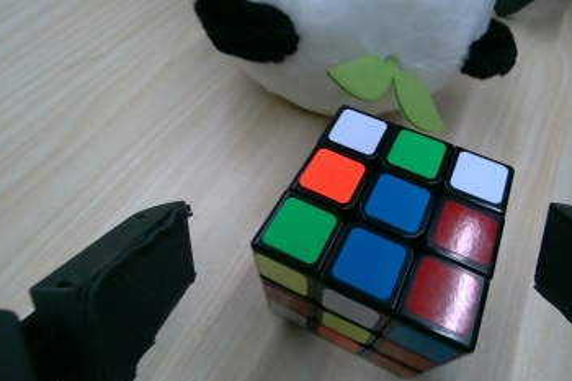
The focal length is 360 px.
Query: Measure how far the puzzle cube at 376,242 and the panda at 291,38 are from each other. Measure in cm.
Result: The distance is about 8.2 centimetres.
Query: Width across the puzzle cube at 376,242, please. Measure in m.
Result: Something like 0.056 metres.
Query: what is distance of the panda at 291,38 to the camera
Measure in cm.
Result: Approximately 12.7 centimetres.
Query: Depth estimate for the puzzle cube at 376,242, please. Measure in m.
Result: It's about 0.089 metres away.
